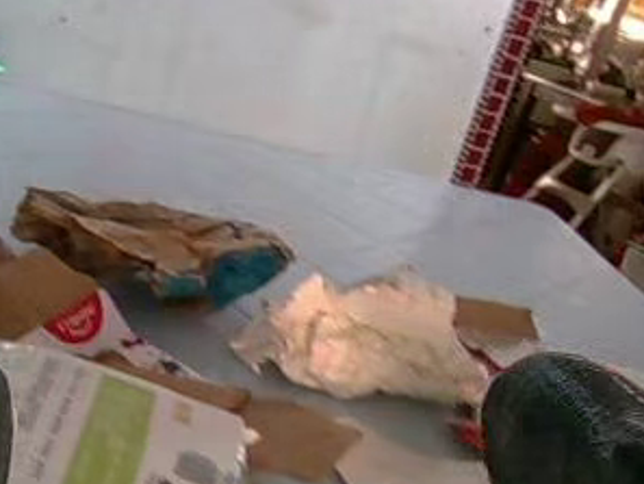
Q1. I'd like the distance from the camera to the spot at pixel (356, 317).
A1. I'd estimate 40.0 cm.

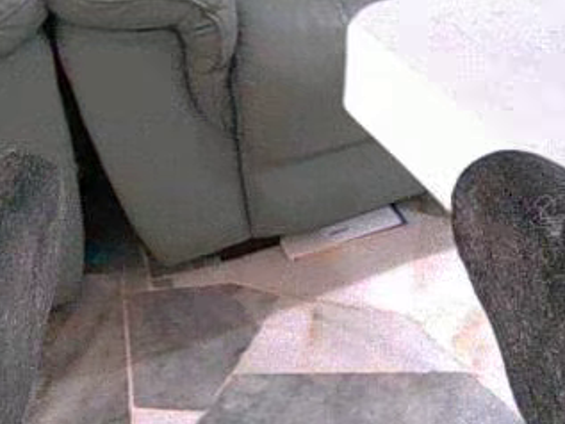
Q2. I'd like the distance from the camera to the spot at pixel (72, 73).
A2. I'd estimate 88.4 cm.

